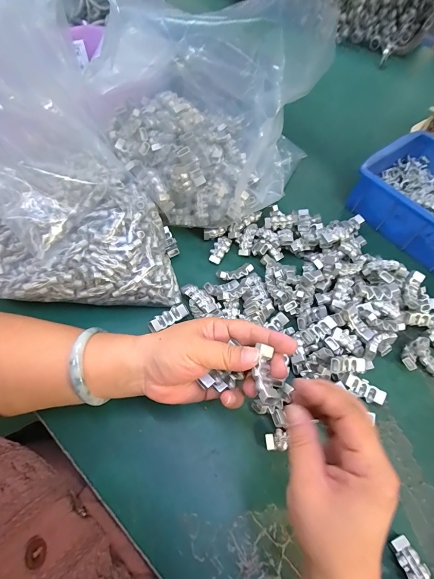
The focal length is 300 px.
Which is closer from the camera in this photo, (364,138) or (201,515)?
(201,515)

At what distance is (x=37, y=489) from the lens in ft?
0.62

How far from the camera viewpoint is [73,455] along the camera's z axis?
27.5 cm

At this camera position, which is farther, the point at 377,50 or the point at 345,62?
the point at 377,50

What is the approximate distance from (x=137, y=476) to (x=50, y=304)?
202 millimetres

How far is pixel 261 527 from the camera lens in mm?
262

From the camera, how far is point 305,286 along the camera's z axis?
0.36 meters

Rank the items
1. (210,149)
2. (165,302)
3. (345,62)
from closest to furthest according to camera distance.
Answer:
(165,302) → (210,149) → (345,62)

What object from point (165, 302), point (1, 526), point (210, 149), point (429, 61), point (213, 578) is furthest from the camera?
point (429, 61)

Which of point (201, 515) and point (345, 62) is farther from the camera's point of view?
point (345, 62)

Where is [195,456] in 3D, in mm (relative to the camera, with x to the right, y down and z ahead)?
(-21, 159, 285)

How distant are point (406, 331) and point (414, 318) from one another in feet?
0.07

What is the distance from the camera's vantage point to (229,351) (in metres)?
0.24

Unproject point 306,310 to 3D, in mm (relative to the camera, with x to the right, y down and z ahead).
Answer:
(108, 26, 360)

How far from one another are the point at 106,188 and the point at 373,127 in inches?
27.98

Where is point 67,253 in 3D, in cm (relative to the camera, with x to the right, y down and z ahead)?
(-15.6, -3.7, 31.1)

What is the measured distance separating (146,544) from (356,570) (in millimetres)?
167

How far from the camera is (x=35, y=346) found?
0.25 m

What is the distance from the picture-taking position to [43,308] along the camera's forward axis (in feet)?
1.10

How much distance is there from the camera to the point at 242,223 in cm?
41.4

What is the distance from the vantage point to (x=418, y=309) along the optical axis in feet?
1.16

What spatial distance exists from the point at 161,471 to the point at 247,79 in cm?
49.5

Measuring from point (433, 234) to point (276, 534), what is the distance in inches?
15.60
